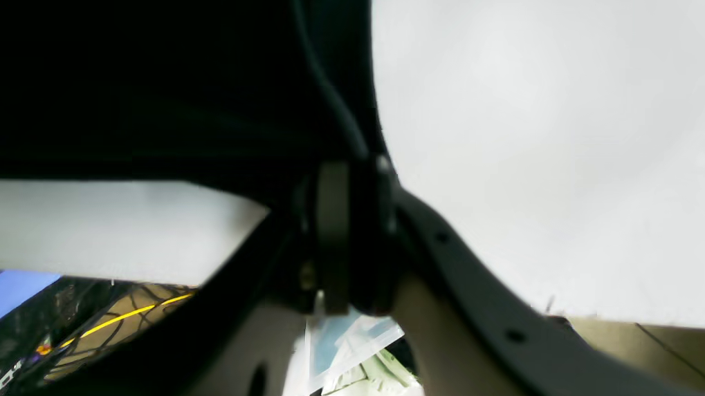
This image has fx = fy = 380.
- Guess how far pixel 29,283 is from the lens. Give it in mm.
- 363 mm
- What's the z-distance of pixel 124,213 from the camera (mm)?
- 153 mm
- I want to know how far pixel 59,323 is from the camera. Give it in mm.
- 721 mm
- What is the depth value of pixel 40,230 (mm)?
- 153 mm
